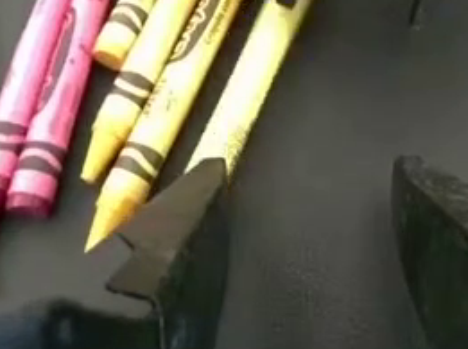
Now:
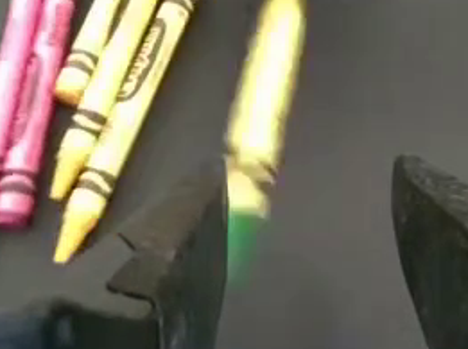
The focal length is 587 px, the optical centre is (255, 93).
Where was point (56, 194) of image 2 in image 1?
[88, 173]
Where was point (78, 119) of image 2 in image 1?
[119, 83]
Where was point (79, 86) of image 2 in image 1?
[123, 45]
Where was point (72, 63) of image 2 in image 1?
[116, 18]
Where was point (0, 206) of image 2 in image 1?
[17, 187]
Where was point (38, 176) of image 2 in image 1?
[66, 151]
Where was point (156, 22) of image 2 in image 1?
out of view
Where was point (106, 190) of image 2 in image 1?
[148, 170]
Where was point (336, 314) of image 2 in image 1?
hidden
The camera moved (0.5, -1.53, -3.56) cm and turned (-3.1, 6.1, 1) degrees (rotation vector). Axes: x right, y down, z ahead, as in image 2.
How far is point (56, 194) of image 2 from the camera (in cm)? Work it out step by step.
Match in image 1: (88, 173)
Lens distortion: small
With the camera's turn undone = (88, 173) rotated by (3.1, -6.1, -1) degrees = (21, 147)
Disparity in y = 147 − 194 = -47 px
Pixels from centre = 147 − 93 = 54 px
Depth = (focal length × move down − pixels from centre × move ahead) / disparity = (587 × (-1.53) − 54 × (-3.56)) / (-47) = (-898.11 − (-192.24)) / (-47) = -705.87 / (-47) = 15.0 cm
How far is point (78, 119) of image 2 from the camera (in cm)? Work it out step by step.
Match in image 1: (119, 83)
Lens distortion: small
With the camera's turn undone = (119, 83) rotated by (3.1, -6.1, -1) degrees = (50, 53)
Disparity in y = 53 − 119 = -66 px
Pixels from centre = 53 − 93 = -40 px
Depth = (focal length × move down − pixels from centre × move ahead) / disparity = (587 × (-1.53) − (-40) × (-3.56)) / (-66) = (-898.11 − 142.4) / (-66) = -1040.51 / (-66) = 15.8 cm
